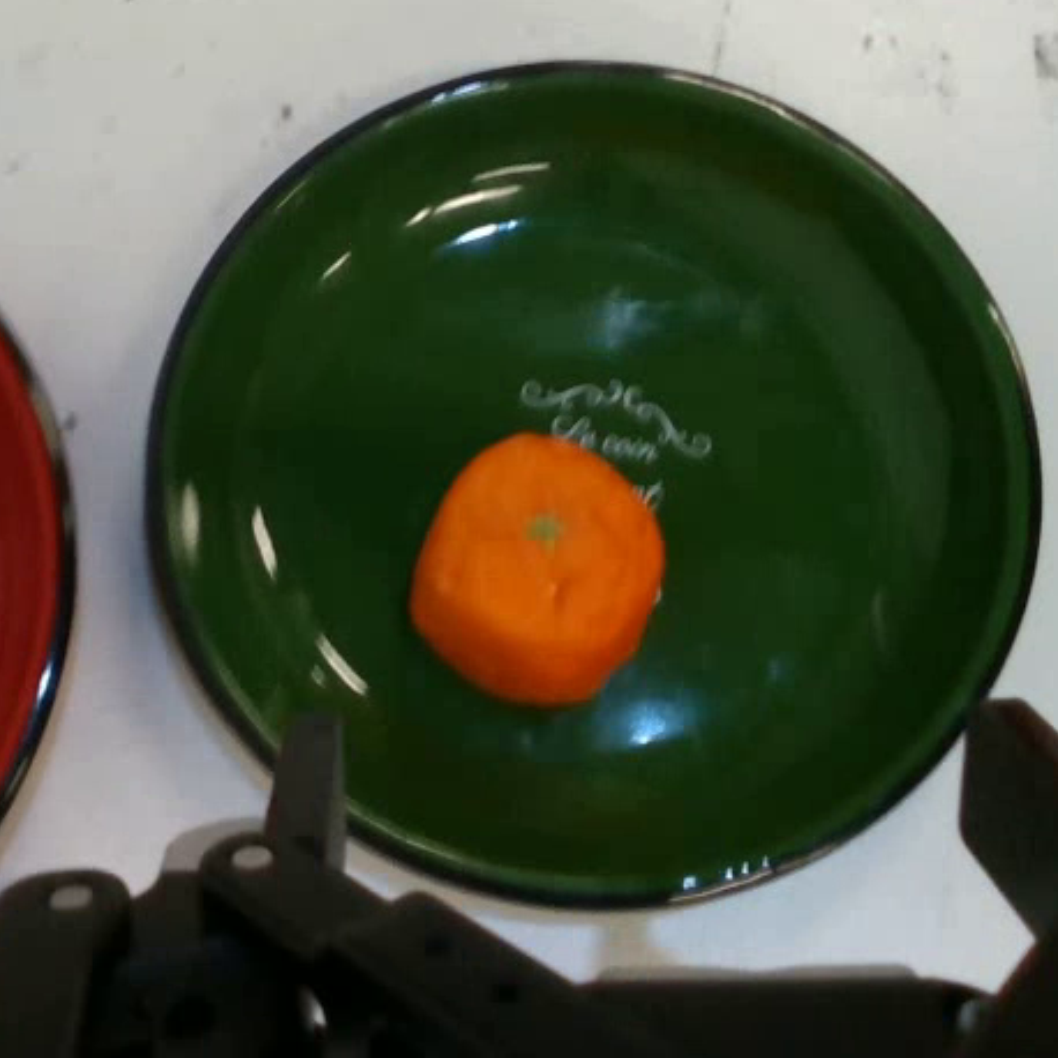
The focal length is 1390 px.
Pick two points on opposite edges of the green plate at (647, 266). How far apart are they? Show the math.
Actual span ≈ 22.5 cm
Edges: (250, 212), (943, 751)
Apparent span = √((943 − 250)² + (751 − 212)²) = 878 px
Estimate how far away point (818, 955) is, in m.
0.35
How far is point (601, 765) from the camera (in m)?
0.36
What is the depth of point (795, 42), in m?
0.43
